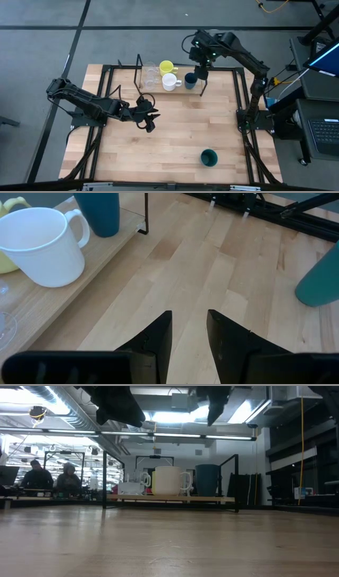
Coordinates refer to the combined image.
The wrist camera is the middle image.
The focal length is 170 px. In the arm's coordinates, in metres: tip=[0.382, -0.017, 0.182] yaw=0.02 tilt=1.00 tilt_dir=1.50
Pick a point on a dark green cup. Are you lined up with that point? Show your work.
Dark green cup: pixel (320, 277)
Spot straight below the gripper: (161, 378)
Error right in the image ≈ 0.278 m
Error up in the image ≈ 0.154 m
Image right, in the arm's axes = (cos(yaw), sin(yaw)) = (cos(0.02), sin(0.02)) = (1.000, 0.020)
Image up, in the arm's axes = (-sin(yaw), cos(yaw)) = (-0.020, 1.000)
Move = error right · image right + error up · image up = 0.278 · (1.000, 0.020) + 0.154 · (-0.020, 1.000) = (0.275, 0.160) m
Goal = tip + move = (0.382, -0.017) + (0.275, 0.160) = (0.657, 0.143) m
Length of the move = √(0.275² + 0.160²) = 0.318 m
Lined up (within 0.02 m)? 0.318 ≥ 0.02, so no
